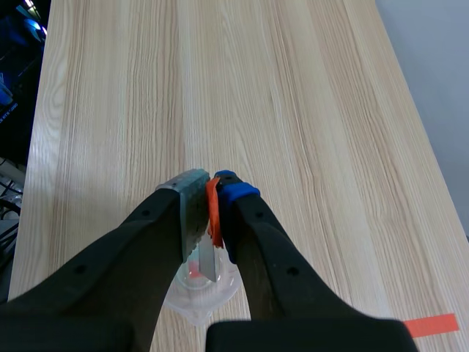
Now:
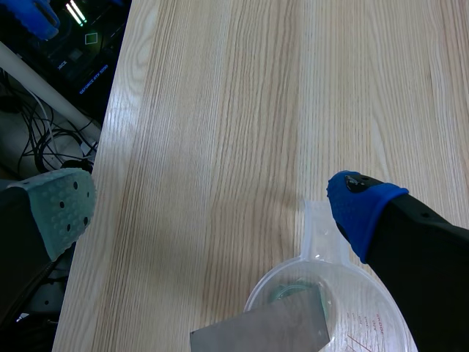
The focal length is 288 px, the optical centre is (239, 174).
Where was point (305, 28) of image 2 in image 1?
[184, 70]
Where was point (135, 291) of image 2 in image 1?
hidden
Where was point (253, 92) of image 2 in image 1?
[150, 119]
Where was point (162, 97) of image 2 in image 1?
[78, 129]
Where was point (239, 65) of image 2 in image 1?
[137, 101]
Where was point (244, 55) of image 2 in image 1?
[140, 93]
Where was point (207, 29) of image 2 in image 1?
[109, 75]
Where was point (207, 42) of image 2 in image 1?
[110, 85]
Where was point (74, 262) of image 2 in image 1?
[15, 265]
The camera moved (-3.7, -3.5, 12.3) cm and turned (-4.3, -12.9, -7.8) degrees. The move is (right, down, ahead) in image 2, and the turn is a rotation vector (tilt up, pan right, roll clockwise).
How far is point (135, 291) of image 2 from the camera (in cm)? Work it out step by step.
Same point in image 1: hidden, so can't triangulate
Estimated depth: about 26.1 cm
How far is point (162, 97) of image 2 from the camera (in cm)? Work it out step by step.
Same point in image 1: (78, 129)
Lens distortion: small
Corrected for the turn = (78, 129) rotated by (4.3, 12.9, 7.8) degrees = (161, 96)
Disparity in x = 161 - 162 = -1 px, too small to triangulate
Estimated depth: about 31.4 cm
